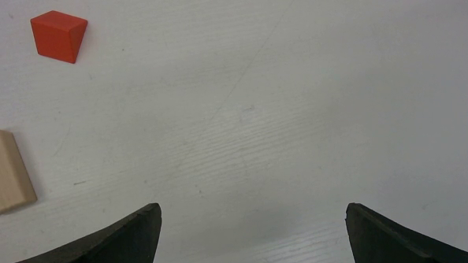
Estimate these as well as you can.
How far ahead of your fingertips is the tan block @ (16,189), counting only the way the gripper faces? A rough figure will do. That'd be 5 cm.
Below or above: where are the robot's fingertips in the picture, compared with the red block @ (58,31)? The robot's fingertips appear below the red block @ (58,31) in the picture.
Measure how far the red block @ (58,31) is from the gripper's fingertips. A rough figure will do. The red block @ (58,31) is 21 cm away.
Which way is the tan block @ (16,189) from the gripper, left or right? I'd say left.
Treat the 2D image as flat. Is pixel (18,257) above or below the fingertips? Pixel (18,257) appears below the fingertips in the 2D image.
